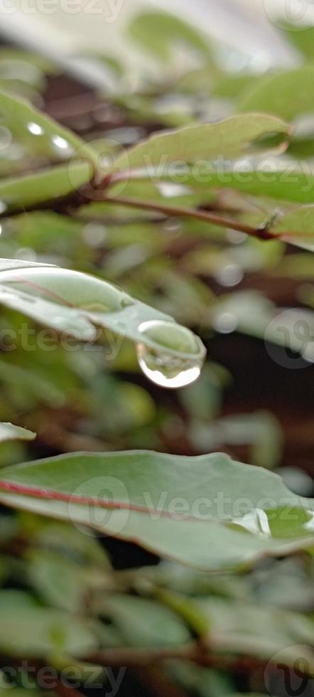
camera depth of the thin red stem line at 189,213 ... 9.7 centimeters
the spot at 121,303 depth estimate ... 8.2 centimeters
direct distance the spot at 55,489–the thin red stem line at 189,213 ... 2.9 centimeters
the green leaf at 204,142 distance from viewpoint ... 9.2 centimeters
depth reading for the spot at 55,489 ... 8.6 centimeters
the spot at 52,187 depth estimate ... 9.8 centimeters
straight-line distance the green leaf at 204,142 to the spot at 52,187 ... 1.6 centimeters
